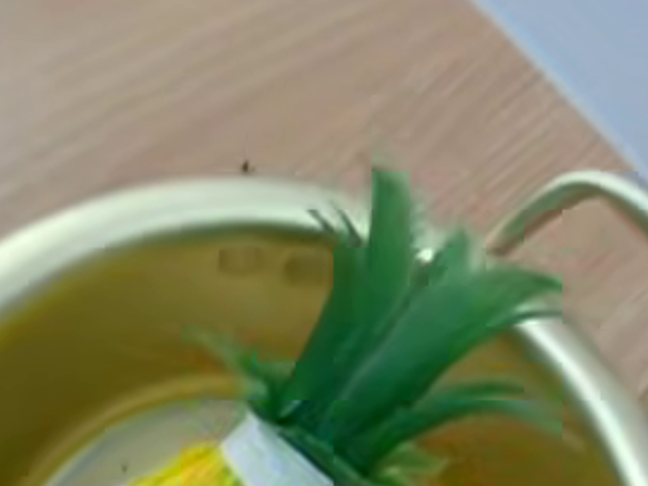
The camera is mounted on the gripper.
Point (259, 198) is 0.077 m above the work surface.
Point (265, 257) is 0.065 m above the work surface.
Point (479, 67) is 0.000 m above the work surface.
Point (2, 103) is 0.000 m above the work surface.
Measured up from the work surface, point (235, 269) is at 0.060 m.
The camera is 0.234 m above the work surface.
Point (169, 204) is 0.075 m above the work surface.
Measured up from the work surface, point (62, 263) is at 0.073 m.
